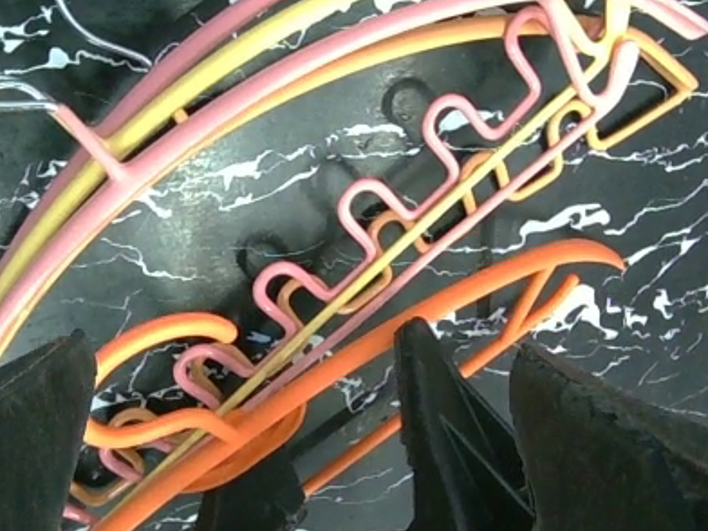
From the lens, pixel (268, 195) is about 29.1 centimeters away.
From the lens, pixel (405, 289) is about 33.6 centimeters away.
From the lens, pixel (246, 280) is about 30.2 centimeters away.
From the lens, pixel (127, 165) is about 22.0 centimeters away.
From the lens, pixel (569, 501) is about 11.6 centimeters away.
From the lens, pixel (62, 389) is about 13.0 centimeters away.
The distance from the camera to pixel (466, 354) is 36.7 centimeters.
